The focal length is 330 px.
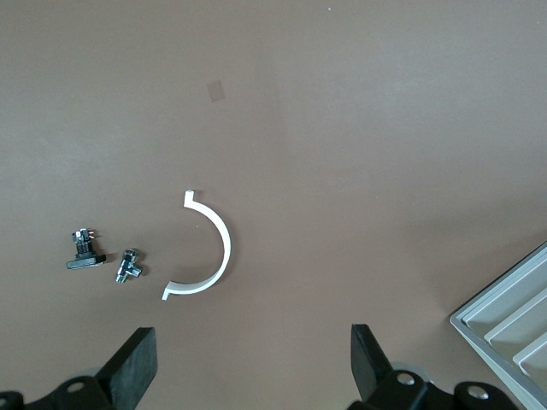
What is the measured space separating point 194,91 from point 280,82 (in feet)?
0.452

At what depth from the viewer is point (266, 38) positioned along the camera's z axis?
0.510 metres

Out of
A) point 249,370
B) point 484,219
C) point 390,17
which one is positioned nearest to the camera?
point 390,17

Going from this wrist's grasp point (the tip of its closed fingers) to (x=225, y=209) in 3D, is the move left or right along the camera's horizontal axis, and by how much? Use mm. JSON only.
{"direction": "left", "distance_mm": 75}

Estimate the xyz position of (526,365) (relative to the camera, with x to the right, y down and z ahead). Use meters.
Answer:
(0.326, 0.204, 0.429)

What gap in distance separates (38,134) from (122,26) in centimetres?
22.3

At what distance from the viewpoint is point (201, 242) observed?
1.864 feet

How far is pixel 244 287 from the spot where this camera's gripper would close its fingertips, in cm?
42.8

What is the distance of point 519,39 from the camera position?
1.672ft

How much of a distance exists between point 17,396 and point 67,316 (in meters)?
0.593

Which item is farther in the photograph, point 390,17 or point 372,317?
point 372,317

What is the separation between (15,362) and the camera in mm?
608

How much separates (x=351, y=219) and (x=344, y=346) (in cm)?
23.8

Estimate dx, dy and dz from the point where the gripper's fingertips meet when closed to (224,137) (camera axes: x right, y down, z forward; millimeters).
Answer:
(-74, -177, 373)

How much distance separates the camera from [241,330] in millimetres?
598

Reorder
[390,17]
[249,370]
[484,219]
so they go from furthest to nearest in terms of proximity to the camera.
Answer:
[249,370]
[484,219]
[390,17]

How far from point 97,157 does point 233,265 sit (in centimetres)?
28.8

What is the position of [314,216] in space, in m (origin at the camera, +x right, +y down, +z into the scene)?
(0.064, 0.013, 0.560)

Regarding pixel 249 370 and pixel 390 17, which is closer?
pixel 390 17

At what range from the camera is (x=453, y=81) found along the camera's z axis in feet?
1.709

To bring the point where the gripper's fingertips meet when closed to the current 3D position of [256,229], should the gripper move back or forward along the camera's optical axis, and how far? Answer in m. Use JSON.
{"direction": "forward", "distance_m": 0.400}

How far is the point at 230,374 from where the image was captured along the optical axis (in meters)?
0.614

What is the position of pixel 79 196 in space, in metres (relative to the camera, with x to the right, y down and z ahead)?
(-0.332, -0.020, 0.554)

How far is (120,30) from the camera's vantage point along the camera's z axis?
0.509 meters

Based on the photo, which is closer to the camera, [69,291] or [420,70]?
[420,70]

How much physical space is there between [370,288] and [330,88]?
34.6 cm

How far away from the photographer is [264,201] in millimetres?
556
